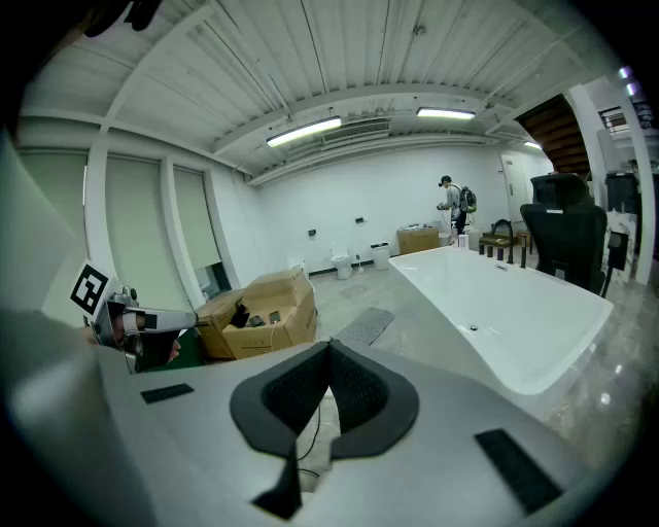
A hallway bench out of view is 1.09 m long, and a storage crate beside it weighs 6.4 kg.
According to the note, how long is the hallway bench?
The hallway bench is 1.09 m long.
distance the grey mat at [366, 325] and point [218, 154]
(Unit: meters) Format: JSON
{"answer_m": 3.16}
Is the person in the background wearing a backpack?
Yes, they are wearing one.
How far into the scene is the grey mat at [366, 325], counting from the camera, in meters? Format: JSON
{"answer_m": 1.42}
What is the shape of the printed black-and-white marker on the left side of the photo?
Square
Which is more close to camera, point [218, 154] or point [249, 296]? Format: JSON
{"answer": "point [249, 296]"}
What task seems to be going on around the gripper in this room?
Handling items in a bathroom-like space
